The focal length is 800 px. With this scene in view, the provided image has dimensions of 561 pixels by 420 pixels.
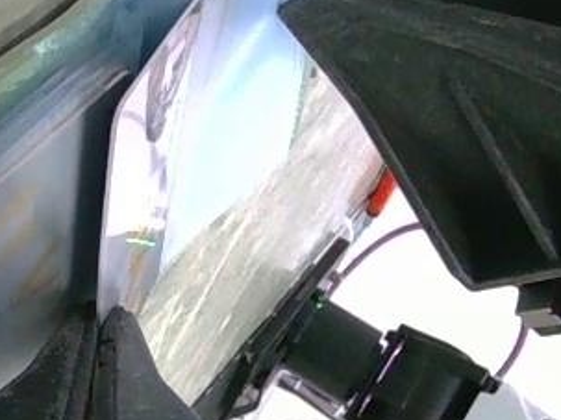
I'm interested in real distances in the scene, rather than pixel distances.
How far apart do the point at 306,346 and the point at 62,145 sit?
48.9 cm

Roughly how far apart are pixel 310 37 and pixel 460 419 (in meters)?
0.42

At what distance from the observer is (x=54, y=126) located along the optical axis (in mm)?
110

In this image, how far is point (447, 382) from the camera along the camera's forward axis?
55.8cm

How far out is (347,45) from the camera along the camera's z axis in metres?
0.18

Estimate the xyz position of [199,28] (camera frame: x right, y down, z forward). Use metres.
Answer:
(-0.015, -0.032, 0.140)

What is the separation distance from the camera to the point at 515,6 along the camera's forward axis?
187mm

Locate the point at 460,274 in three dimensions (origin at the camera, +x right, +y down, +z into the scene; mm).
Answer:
(41, 15, 200)

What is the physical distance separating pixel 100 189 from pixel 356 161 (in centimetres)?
38.5

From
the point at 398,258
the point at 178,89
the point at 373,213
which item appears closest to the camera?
the point at 178,89

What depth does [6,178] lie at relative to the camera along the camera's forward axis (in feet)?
0.34

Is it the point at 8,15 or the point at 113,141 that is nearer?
the point at 8,15

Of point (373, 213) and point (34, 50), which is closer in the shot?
point (34, 50)

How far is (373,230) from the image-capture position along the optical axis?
82.8cm

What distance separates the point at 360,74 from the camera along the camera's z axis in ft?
0.60

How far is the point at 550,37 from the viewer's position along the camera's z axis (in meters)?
0.16

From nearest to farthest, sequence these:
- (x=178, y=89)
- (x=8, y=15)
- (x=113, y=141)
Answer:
(x=8, y=15) → (x=113, y=141) → (x=178, y=89)

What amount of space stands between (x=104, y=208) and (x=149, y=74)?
2.3 cm

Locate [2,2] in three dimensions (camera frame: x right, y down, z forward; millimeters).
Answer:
(-35, -26, 96)

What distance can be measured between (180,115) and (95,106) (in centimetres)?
3.2

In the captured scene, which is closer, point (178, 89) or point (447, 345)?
point (178, 89)

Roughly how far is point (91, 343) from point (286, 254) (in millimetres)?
326

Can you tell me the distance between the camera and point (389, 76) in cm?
18.0
